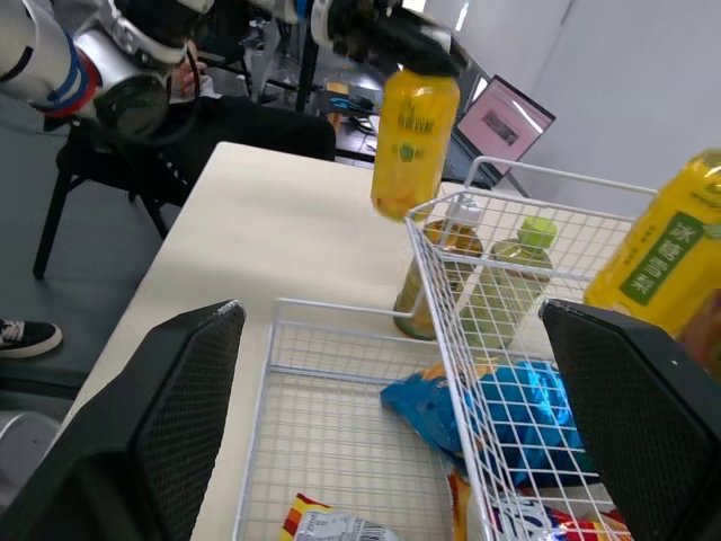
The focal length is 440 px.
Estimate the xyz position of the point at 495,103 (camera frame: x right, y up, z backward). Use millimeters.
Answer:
(368, 469, -1223)

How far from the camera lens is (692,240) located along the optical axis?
224 millimetres

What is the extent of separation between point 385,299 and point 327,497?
22.8 centimetres

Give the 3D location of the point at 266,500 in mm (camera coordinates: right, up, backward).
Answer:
(-64, -151, -290)

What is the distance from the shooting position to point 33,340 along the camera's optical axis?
1098mm

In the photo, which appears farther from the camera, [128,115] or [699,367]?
[128,115]

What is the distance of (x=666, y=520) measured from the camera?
0.064 meters

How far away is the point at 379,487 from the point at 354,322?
169 mm

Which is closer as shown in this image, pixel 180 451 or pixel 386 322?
pixel 180 451

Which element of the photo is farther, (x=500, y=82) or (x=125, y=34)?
(x=500, y=82)

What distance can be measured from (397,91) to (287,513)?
0.990ft

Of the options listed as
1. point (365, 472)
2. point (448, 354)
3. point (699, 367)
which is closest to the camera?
point (699, 367)

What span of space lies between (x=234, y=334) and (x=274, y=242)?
0.441 meters

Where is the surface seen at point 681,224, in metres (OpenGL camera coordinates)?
(0.165, 0.024, -0.226)

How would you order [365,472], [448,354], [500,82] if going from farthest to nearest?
[500,82]
[365,472]
[448,354]

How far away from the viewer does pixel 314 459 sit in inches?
12.63

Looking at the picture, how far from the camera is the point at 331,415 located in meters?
0.355

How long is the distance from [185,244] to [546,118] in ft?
3.050

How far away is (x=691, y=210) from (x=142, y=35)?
0.405 meters

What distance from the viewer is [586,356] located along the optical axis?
0.085 meters

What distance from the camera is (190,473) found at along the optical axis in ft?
0.233

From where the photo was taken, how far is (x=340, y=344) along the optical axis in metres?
0.417

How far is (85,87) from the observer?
0.347 meters
